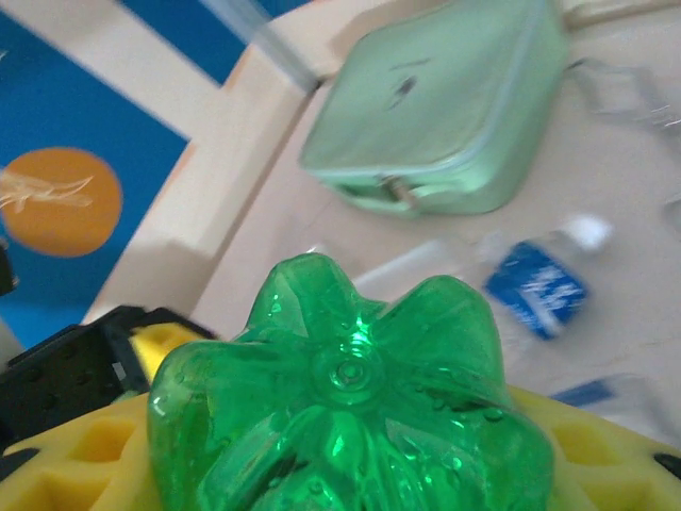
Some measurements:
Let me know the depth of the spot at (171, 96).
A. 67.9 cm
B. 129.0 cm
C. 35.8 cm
A
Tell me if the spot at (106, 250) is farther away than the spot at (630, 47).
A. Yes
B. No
A
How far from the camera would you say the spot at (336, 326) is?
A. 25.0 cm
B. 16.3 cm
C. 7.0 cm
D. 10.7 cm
C
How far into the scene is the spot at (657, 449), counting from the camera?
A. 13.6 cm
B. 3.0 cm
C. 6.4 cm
C
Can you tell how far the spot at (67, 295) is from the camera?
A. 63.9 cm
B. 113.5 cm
A
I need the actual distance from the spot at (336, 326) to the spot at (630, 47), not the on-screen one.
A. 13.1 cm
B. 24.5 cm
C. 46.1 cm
C
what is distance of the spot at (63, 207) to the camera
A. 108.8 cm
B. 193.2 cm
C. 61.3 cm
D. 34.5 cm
C
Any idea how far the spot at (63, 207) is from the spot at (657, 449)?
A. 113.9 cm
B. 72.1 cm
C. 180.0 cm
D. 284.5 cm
B
